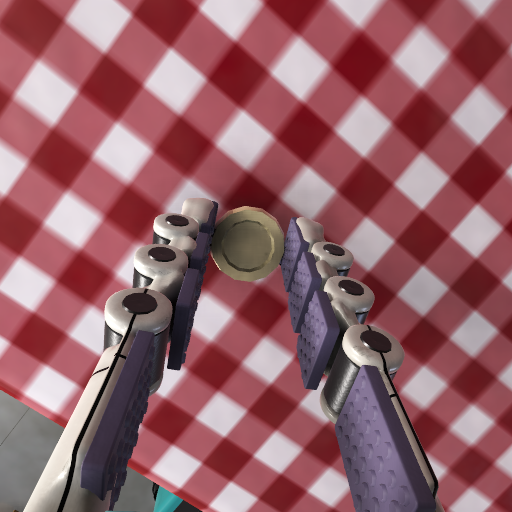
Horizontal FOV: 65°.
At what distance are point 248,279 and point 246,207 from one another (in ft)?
0.097

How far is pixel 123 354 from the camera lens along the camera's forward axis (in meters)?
0.079

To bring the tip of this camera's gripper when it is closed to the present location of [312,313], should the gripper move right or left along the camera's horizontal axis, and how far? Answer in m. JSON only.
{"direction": "right", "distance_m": 0.018}

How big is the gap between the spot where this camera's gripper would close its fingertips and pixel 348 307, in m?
0.049

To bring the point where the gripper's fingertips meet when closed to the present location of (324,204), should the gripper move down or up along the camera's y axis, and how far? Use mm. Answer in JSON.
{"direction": "up", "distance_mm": 25}

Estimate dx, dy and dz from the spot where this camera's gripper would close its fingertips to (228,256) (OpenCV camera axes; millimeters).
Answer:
(-9, 0, 16)

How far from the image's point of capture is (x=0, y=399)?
101.0cm

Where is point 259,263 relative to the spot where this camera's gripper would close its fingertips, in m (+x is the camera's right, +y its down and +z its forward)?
(0.004, 0.003, 0.017)

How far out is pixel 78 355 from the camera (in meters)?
0.202

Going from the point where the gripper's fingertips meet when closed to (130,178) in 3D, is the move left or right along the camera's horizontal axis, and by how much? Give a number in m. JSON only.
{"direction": "left", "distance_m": 0.056}

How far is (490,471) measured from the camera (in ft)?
0.775

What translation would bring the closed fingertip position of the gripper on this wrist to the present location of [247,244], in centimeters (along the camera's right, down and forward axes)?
(-0.1, -0.4, 1.5)

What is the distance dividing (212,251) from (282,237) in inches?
1.14

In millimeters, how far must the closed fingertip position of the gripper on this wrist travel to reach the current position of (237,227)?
18

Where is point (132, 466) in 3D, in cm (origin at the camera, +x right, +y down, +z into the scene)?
(-6.8, 11.5, 22.0)

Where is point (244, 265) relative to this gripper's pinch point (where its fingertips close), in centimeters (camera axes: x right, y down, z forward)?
(-0.3, 0.4, 1.7)

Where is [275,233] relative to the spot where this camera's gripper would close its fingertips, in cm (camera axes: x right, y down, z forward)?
(1.0, -0.9, 1.3)

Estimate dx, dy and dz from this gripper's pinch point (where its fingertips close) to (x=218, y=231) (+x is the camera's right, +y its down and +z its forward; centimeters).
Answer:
(-1.3, -1.0, 1.1)

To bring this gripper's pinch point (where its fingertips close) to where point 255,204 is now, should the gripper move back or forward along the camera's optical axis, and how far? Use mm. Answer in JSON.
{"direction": "forward", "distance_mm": 42}

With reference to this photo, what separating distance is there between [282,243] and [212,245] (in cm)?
2.9
